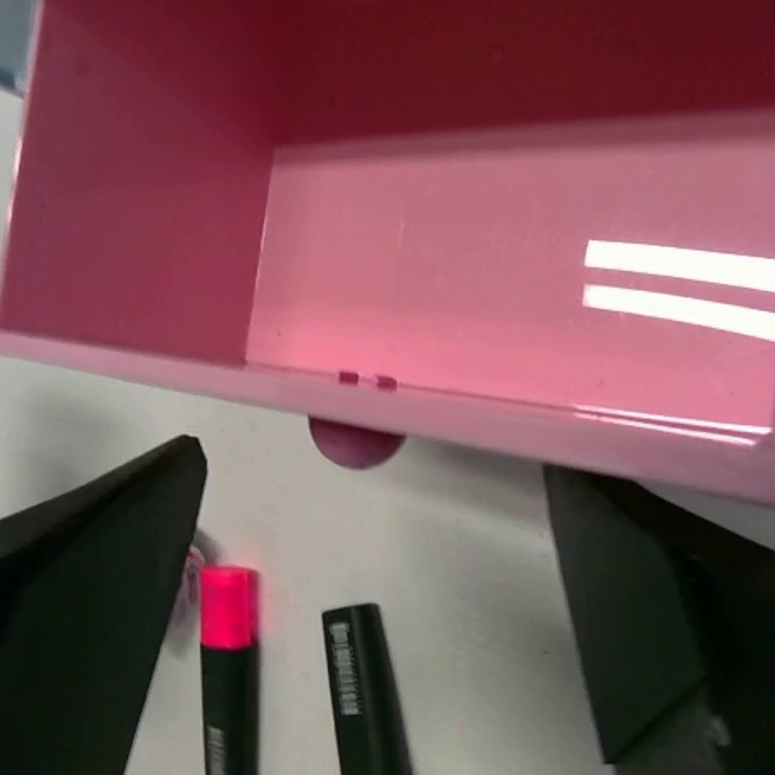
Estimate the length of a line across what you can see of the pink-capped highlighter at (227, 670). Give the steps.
Actual size ~ 2.4 cm
Endpoints: (202, 670), (258, 670)
Apparent size = 258 - 202 = 56 px
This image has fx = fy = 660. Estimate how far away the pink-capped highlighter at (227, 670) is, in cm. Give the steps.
Depth = focal length * actual size / apparent size = 660 * 2.4 / 56 = 28.3 cm
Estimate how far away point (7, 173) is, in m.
0.483
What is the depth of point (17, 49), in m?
0.176
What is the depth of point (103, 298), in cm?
15.8
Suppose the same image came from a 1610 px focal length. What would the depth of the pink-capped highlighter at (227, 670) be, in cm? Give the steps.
Depth = focal length * actual size / apparent size = 1610 * 2.4 / 56 = 69.0 cm
